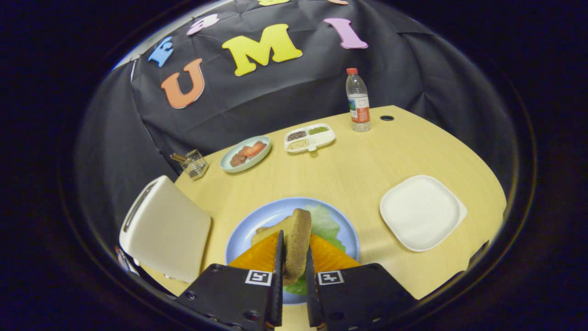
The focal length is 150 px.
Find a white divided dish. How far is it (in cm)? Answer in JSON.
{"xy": [311, 141], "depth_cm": 44.2}
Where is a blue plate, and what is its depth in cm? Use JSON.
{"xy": [270, 214], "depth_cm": 24.4}
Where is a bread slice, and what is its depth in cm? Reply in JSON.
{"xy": [292, 242], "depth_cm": 10.6}
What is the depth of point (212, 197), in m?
0.373
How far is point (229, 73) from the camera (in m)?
0.538
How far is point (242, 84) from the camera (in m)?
0.588
